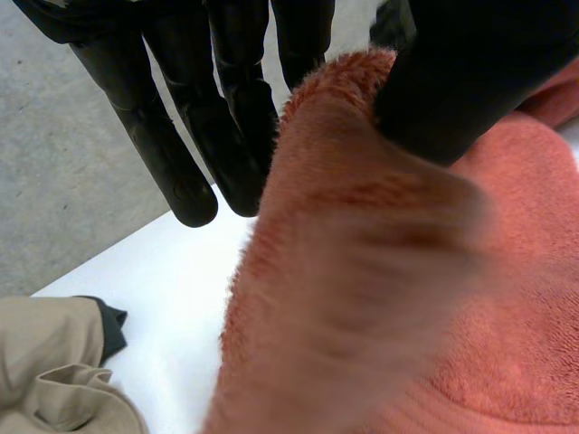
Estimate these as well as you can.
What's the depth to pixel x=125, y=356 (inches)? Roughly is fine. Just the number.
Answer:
14
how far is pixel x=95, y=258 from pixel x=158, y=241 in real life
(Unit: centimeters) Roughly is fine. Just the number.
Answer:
14
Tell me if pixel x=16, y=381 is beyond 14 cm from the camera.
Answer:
yes
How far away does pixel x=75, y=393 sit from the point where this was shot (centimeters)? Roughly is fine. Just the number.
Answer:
26
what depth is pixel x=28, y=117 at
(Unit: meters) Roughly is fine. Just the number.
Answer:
0.54
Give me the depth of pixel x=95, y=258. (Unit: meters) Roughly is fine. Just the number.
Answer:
0.62
